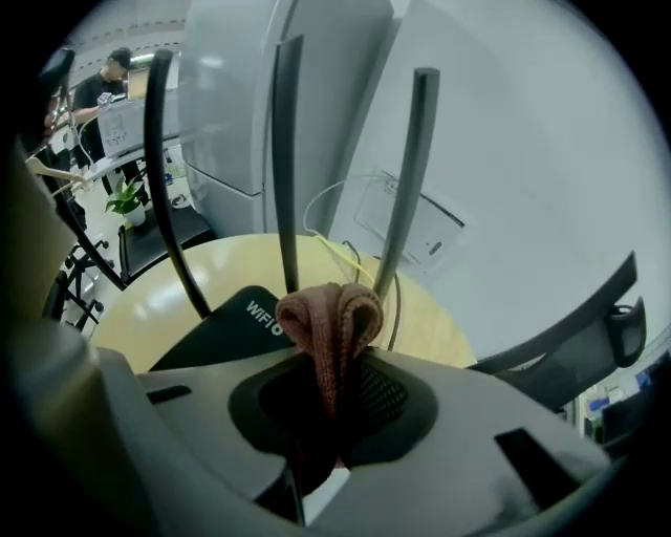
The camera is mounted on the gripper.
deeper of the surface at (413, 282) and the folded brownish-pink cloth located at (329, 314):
surface at (413, 282)
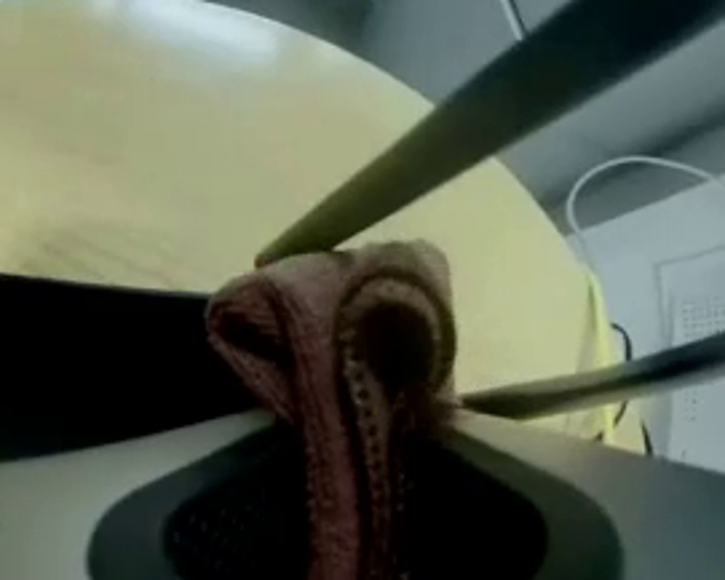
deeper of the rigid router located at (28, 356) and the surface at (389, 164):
rigid router located at (28, 356)
